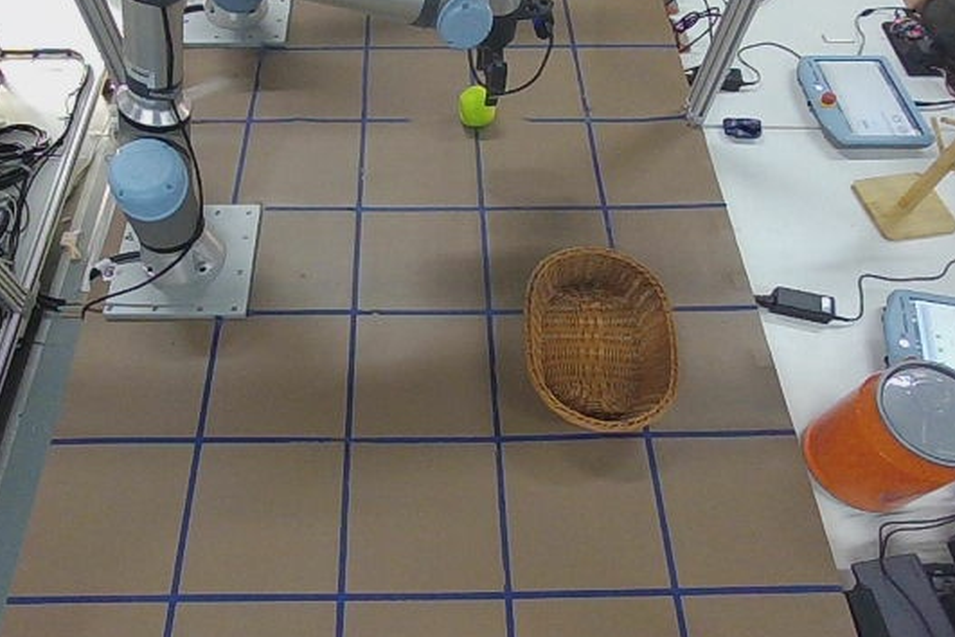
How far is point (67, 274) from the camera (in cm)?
221.0
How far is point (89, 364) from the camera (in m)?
1.127
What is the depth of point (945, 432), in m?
0.920
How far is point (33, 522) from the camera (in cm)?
99.6
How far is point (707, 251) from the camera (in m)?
1.239
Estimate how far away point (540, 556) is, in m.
0.970
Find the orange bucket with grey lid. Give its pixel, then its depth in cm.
(892, 436), 92.5 cm
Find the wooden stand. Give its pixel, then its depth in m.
(909, 206), 1.365 m
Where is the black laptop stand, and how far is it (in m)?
(925, 632), 0.902 m
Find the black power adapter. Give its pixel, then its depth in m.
(810, 306), 1.253 m
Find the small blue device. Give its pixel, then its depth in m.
(736, 126), 1.492 m
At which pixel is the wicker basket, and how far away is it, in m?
(601, 337), 1.128 m
